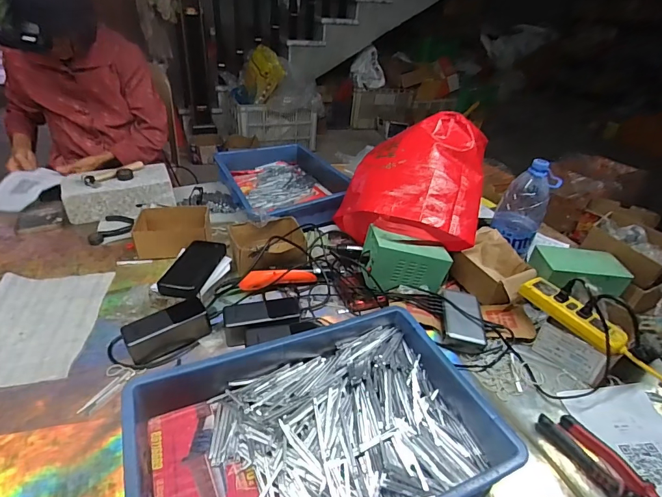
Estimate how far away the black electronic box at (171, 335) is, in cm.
67.0
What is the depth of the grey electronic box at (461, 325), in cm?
75.9
